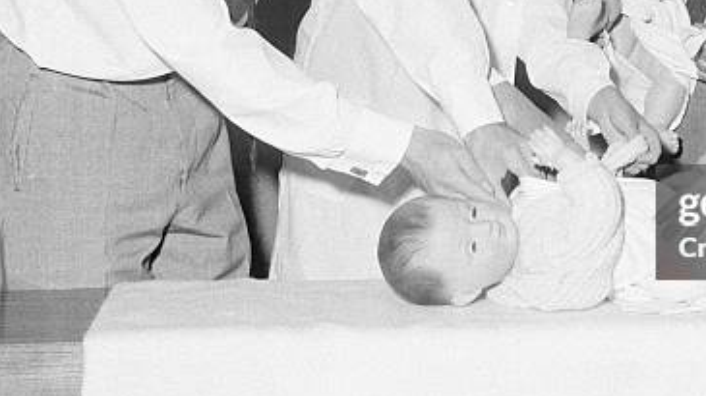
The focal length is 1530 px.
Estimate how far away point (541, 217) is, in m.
2.133
